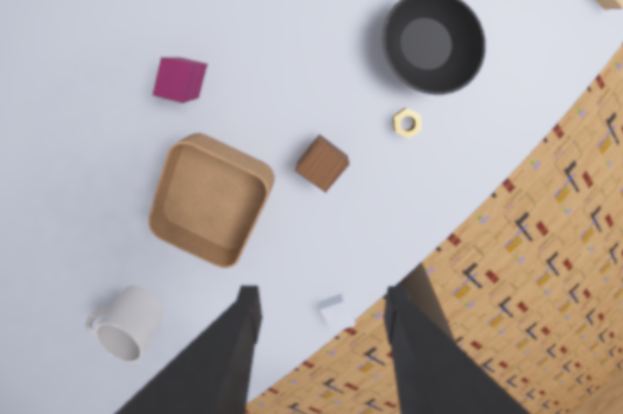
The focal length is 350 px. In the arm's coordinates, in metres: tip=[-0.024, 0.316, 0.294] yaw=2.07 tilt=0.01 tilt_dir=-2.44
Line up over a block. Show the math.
Block: at (322, 164)
Going straight down, the gripper lands at: (324, 159)
Gap right in the image ≈ -0.002 m
Gap up in the image ≈ -0.005 m
Image right, in the arm's axes = (cos(yaw), sin(yaw)) = (cos(2.07), sin(2.07)) = (-0.479, 0.878)
Image up, in the arm's axes = (-sin(yaw), cos(yaw)) = (-0.878, -0.479)
Move = gap right * image right + gap up * image up = -0.002 * (-0.479, 0.878) + (-0.005) * (-0.878, -0.479) = (0.005, 0.001) m
Goal = tip + move = (-0.024, 0.316) + (0.005, 0.001) = (-0.019, 0.317) m
Length of the move = sqrt(0.005^2 + 0.001^2) = 0.005 m
Lined up to begin with (within 0.02 m)? 0.005 < 0.02, so yes
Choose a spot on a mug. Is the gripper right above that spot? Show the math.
Mug: at (130, 316)
Going straight down, the gripper lands at: (324, 159)
Gap right in the image ≈ -0.239 m
Gap up in the image ≈ -0.185 m
Image right, in the arm's axes = (cos(yaw), sin(yaw)) = (cos(2.07), sin(2.07)) = (-0.479, 0.878)
Image up, in the arm's axes = (-sin(yaw), cos(yaw)) = (-0.878, -0.479)
Move = gap right * image right + gap up * image up = -0.239 * (-0.479, 0.878) + (-0.185) * (-0.878, -0.479) = (0.277, -0.121) m
Goal = tip + move = (-0.024, 0.316) + (0.277, -0.121) = (0.253, 0.195) m
Length of the move = sqrt(0.277^2 + (-0.121)^2) = 0.302 m
Lined up (within 0.02 m)? 0.302 >= 0.02, so no
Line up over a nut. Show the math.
Nut: at (412, 129)
Going straight down, the gripper lands at: (324, 159)
Gap right in the image ≈ 0.086 m
Gap up in the image ≈ 0.025 m
Image right, in the arm's axes = (cos(yaw), sin(yaw)) = (cos(2.07), sin(2.07)) = (-0.479, 0.878)
Image up, in the arm's axes = (-sin(yaw), cos(yaw)) = (-0.878, -0.479)
Move = gap right * image right + gap up * image up = 0.086 * (-0.479, 0.878) + 0.025 * (-0.878, -0.479) = (-0.063, 0.064) m
Goal = tip + move = (-0.024, 0.316) + (-0.063, 0.064) = (-0.087, 0.380) m
Length of the move = sqrt((-0.063)^2 + 0.064^2) = 0.090 m
Lined up to begin with (within 0.02 m)? 0.090 >= 0.02, so no
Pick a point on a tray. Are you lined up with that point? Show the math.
Tray: at (209, 199)
Going straight down, the gripper lands at: (324, 159)
Gap right in the image ≈ -0.125 m
Gap up in the image ≈ -0.052 m
Image right, in the arm's axes = (cos(yaw), sin(yaw)) = (cos(2.07), sin(2.07)) = (-0.479, 0.878)
Image up, in the arm's axes = (-sin(yaw), cos(yaw)) = (-0.878, -0.479)
Move = gap right * image right + gap up * image up = -0.125 * (-0.479, 0.878) + (-0.052) * (-0.878, -0.479) = (0.106, -0.085) m
Goal = tip + move = (-0.024, 0.316) + (0.106, -0.085) = (0.082, 0.231) m
Length of the move = sqrt(0.106^2 + (-0.085)^2) = 0.136 m
Lined up (within 0.02 m)? 0.136 >= 0.02, so no
